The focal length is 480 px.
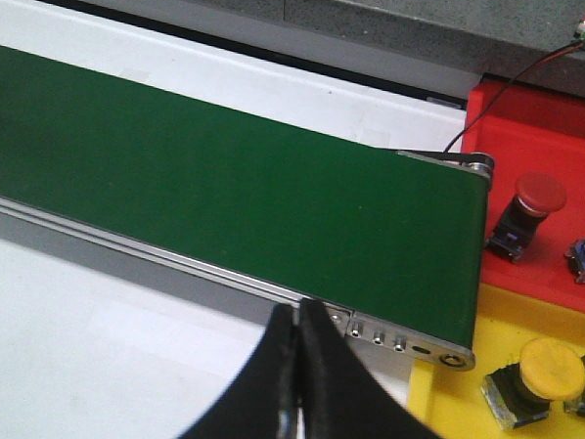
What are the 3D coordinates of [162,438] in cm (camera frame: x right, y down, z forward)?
(-8.6, 14.5, 32.6)

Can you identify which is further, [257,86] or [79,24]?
[79,24]

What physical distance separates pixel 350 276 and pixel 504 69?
293mm

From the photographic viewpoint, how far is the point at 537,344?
29.5cm

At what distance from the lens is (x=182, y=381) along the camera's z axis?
34.8 cm

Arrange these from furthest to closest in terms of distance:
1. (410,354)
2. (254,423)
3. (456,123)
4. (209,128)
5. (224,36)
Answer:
(224,36), (456,123), (209,128), (410,354), (254,423)

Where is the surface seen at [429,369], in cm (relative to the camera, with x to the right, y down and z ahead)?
(9.3, 10.1, 33.0)

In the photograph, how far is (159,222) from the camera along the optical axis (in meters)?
0.341

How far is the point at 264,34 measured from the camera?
1.800 ft

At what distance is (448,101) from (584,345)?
0.289 metres

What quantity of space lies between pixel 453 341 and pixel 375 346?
83 millimetres

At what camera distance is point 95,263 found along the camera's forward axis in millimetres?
400

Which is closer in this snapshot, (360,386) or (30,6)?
(360,386)

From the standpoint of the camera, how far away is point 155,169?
14.53 inches

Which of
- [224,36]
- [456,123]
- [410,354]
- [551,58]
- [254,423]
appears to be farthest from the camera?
[224,36]

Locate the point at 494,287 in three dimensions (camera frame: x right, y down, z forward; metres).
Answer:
(0.154, 0.052, 0.371)

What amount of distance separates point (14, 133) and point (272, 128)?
205mm

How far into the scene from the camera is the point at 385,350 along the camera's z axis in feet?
1.218

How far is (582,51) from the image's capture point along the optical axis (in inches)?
17.55

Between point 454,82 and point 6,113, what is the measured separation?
0.431 metres

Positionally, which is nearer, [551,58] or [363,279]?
[363,279]

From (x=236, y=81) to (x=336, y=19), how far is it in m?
0.130

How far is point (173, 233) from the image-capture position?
33.7 centimetres
